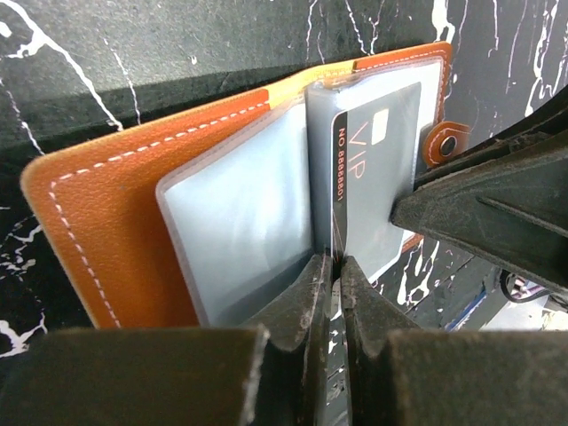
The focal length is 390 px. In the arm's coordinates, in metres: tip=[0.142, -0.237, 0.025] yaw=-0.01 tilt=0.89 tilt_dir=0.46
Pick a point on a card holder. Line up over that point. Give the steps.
Card holder: pixel (88, 184)
Where the gripper would land: (312, 249)
Error right in the picture ≈ -0.071 m
Error up in the picture ≈ 0.057 m
Picture right, in the arm's axes = (cos(yaw), sin(yaw)) = (cos(-0.01), sin(-0.01)) = (1.000, -0.010)
Picture up, in the arm's axes = (-sin(yaw), cos(yaw)) = (0.010, 1.000)
Move = error right × picture right + error up × picture up = -0.071 × (1.000, -0.010) + 0.057 × (0.010, 1.000) = (-0.070, 0.058) m
Target = tip + move = (0.142, -0.237) + (-0.070, 0.058) = (0.072, -0.179) m
Distance to move = √((-0.070)² + 0.058²) = 0.091 m
Lined up before moving (within 0.02 m)? 0.091 ≥ 0.02, so no
